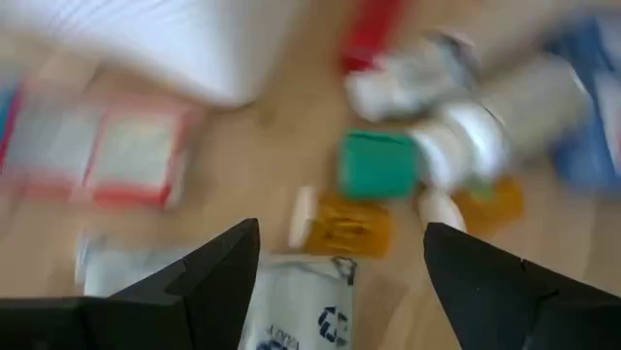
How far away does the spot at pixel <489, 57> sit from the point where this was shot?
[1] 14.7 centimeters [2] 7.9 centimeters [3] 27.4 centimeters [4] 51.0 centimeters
[3]
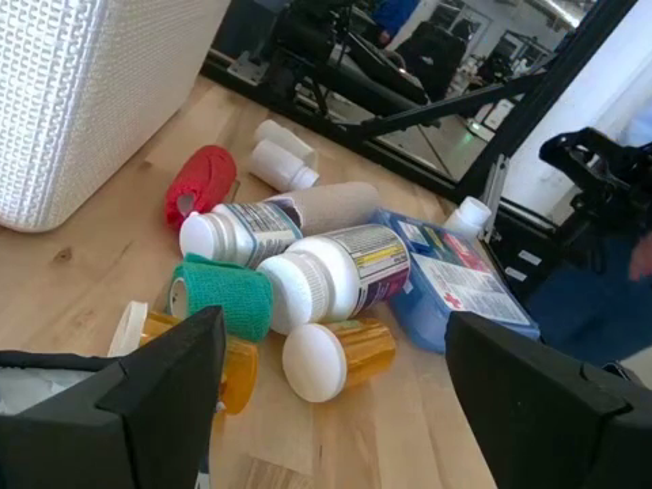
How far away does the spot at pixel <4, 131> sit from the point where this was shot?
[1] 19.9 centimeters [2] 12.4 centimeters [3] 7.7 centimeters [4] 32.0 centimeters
[1]
